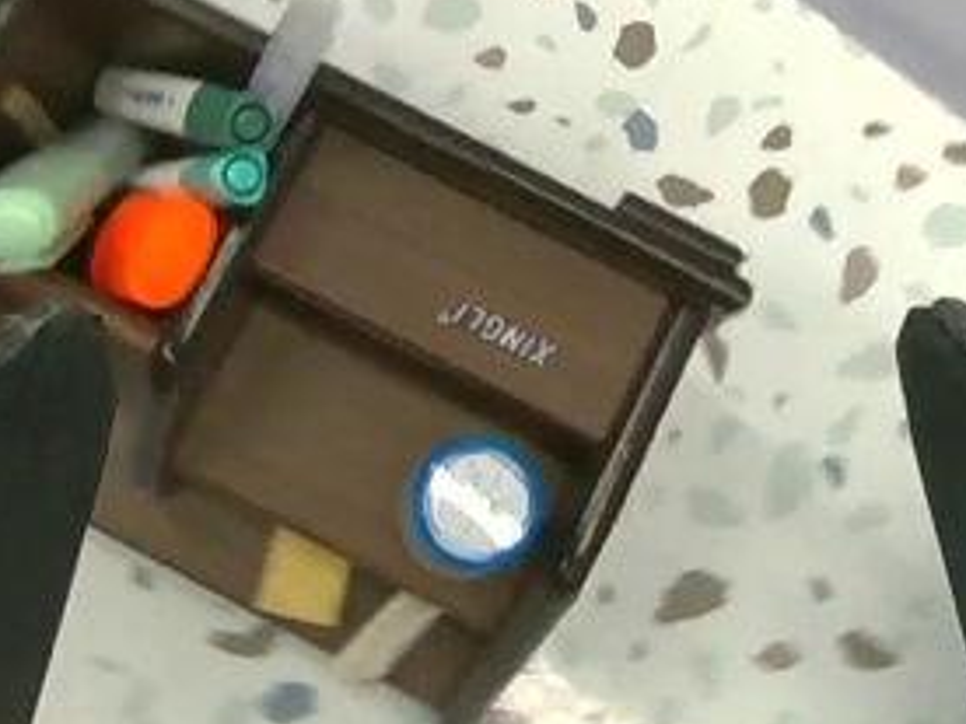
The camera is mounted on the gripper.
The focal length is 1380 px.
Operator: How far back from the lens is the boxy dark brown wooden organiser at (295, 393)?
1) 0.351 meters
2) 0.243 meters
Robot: 1
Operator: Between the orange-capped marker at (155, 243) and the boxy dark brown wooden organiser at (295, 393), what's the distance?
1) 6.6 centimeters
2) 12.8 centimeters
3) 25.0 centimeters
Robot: 1
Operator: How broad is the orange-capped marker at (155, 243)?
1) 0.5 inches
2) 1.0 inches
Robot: 2
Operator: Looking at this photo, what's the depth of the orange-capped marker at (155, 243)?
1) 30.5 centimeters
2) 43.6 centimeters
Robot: 1
